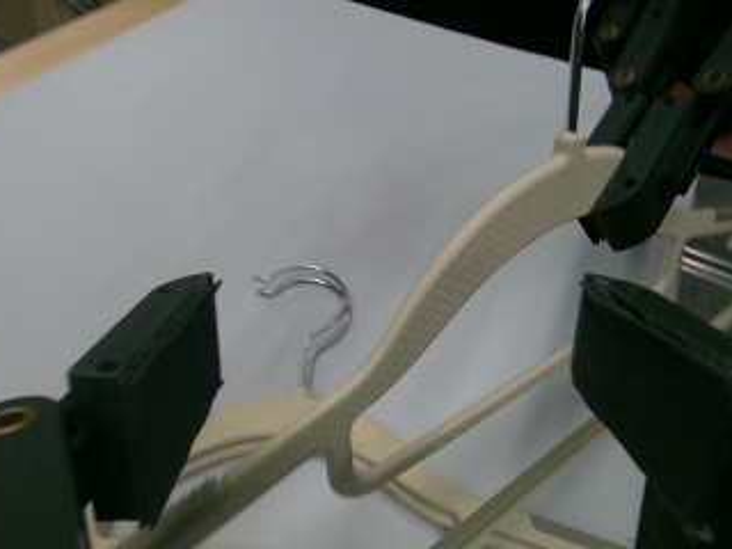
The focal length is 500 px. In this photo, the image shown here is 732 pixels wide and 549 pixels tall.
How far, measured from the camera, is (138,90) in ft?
1.296

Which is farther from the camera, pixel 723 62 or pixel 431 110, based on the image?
pixel 431 110

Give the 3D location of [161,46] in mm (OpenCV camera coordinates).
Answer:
(-187, -207, 441)

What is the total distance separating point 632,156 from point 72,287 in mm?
273

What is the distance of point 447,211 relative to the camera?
13.14 inches

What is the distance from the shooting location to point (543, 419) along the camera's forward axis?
0.245 metres

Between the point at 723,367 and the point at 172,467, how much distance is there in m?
0.077

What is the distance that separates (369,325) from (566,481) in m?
0.118

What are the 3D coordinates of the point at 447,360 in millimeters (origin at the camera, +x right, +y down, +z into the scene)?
(42, 45, 261)

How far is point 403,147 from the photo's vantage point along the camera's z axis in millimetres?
375

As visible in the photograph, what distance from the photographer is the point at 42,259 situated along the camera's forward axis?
10.97 inches

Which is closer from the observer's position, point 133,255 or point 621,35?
point 621,35

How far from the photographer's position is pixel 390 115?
0.400 m

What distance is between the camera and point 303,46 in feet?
1.512

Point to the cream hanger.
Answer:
[454, 275]

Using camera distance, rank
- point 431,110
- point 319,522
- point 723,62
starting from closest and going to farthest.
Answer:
point 723,62 → point 319,522 → point 431,110

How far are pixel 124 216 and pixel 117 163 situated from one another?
0.182 ft

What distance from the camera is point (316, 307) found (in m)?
0.275
